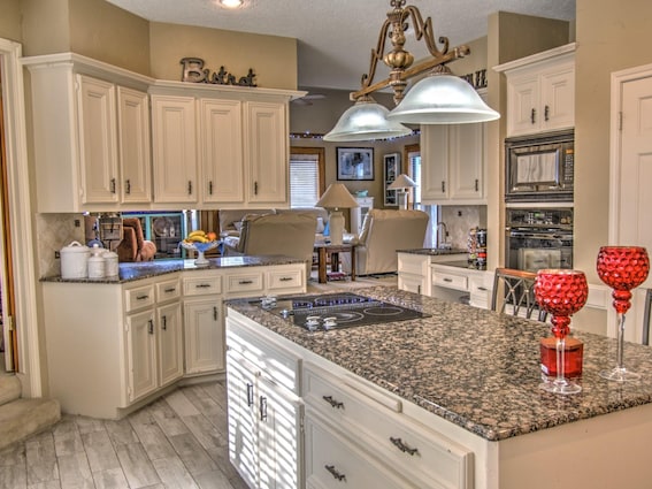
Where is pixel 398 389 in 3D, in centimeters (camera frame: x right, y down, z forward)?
(19, 37, 149)

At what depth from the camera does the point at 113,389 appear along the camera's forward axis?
3.71m

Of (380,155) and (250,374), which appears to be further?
(380,155)

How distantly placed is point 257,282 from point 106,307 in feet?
3.91

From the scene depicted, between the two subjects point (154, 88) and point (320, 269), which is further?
point (320, 269)

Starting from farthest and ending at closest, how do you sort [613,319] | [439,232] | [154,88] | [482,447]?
[439,232]
[154,88]
[613,319]
[482,447]

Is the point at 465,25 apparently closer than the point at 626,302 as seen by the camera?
No

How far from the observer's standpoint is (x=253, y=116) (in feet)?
15.9

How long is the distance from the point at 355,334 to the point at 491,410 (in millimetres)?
829

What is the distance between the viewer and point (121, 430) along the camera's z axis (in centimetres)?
356

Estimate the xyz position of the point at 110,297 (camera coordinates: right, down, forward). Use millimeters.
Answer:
(-1345, 331, 3647)

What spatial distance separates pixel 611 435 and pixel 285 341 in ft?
3.86

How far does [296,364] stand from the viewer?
2097mm

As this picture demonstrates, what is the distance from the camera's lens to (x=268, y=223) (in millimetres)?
6952

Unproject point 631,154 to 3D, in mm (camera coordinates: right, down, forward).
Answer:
(1715, -503, 3241)

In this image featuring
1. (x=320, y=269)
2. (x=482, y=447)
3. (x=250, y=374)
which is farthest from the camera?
(x=320, y=269)

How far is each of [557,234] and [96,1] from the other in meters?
3.49

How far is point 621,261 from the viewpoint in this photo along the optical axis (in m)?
1.54

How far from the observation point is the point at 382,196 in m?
11.9

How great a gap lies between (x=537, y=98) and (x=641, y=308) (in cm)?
162

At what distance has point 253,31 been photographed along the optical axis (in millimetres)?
4857

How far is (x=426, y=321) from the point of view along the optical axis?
90.7 inches

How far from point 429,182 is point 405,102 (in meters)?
3.22
